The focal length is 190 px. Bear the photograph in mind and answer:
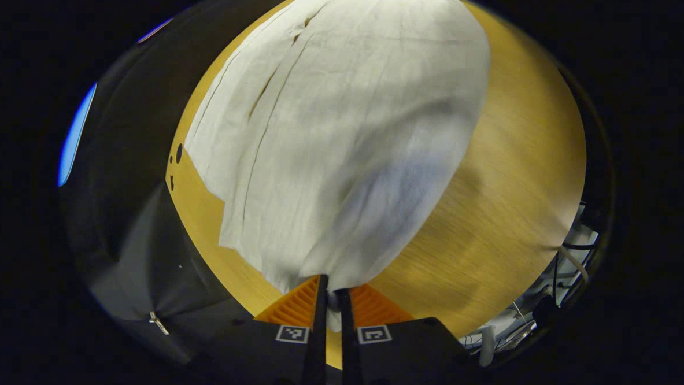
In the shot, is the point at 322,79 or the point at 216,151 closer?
the point at 322,79

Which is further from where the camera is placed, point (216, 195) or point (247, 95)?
point (216, 195)

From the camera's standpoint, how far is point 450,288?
10.4 centimetres

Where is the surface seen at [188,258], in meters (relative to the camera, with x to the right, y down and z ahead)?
(-0.531, 0.257, 0.439)

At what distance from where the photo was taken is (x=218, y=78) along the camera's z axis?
0.246 meters

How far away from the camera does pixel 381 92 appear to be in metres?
0.120

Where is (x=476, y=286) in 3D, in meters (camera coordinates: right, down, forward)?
(0.103, 0.079, 0.094)

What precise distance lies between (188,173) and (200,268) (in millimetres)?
419

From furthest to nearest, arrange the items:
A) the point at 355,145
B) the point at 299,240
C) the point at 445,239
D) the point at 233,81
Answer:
the point at 233,81
the point at 299,240
the point at 355,145
the point at 445,239

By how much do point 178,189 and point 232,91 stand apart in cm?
32.6

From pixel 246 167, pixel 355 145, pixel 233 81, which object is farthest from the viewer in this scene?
pixel 233 81

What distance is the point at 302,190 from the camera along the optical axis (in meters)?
0.151

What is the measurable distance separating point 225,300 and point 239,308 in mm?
61

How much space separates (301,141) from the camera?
5.95 inches

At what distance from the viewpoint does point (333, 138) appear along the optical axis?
0.138 metres

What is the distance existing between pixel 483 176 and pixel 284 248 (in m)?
0.177

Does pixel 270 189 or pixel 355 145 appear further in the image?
pixel 270 189

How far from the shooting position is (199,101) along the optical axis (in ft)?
0.965

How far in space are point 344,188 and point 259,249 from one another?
0.402ft

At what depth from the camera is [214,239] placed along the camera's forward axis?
0.748 feet

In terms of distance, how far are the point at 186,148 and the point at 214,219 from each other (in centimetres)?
23.7

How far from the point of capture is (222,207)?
0.697 ft

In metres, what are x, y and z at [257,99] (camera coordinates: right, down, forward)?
(-0.101, -0.130, 0.183)
